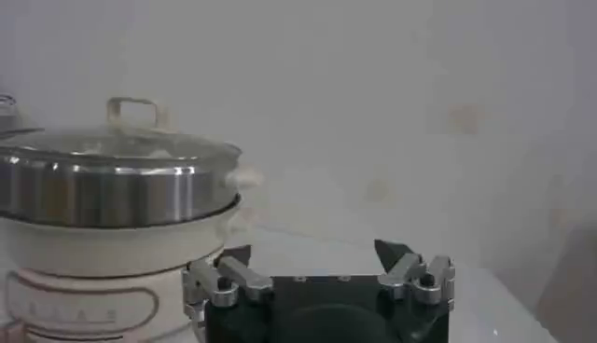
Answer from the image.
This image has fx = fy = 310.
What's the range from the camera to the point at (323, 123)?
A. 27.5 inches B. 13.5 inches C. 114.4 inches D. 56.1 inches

A. 27.5 inches

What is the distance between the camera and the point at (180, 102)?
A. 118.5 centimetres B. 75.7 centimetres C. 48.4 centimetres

B. 75.7 centimetres

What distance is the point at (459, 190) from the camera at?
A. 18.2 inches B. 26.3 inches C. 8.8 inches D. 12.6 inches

B. 26.3 inches

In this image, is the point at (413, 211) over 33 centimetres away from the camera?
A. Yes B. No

A. Yes

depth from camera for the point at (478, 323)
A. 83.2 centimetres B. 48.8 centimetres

B. 48.8 centimetres

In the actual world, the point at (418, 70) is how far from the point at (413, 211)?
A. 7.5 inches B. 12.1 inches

B. 12.1 inches

